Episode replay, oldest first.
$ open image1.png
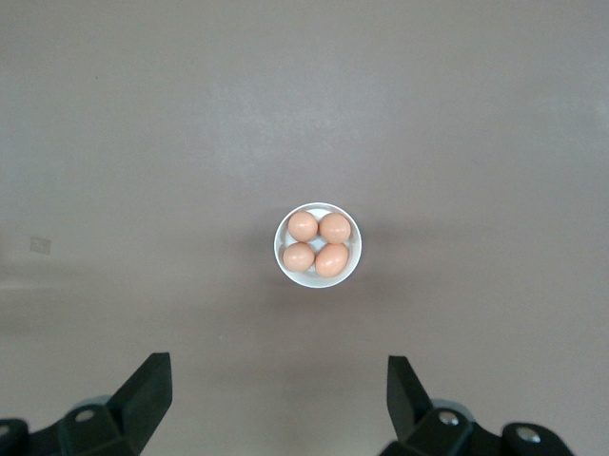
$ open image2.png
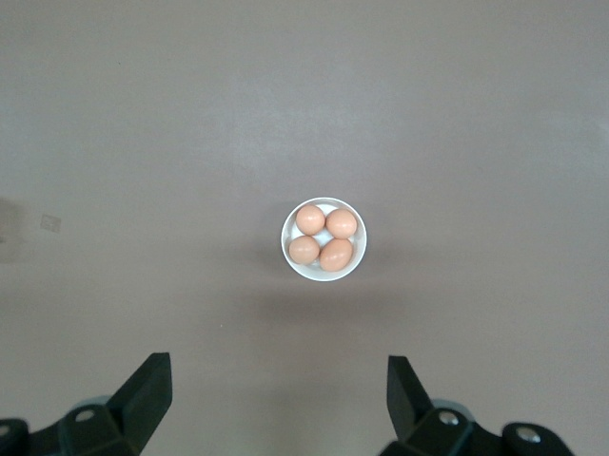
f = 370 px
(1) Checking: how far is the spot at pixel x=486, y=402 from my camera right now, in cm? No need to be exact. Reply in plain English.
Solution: The spot at pixel x=486, y=402 sits about 60 cm away.
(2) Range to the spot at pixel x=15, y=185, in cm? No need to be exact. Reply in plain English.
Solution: I'd say 55 cm.
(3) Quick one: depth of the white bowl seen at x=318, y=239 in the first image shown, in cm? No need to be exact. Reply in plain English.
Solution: Its depth is about 52 cm.
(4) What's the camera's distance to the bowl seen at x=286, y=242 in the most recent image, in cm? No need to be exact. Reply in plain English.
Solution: Approximately 53 cm.
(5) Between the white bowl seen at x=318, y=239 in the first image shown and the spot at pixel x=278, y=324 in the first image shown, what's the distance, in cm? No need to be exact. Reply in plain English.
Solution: Roughly 15 cm.
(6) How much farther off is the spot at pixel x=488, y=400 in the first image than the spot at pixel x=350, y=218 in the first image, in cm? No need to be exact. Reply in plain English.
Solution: It's 10 cm farther away.
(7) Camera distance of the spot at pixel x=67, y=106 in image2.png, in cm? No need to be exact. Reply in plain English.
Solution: Roughly 53 cm.
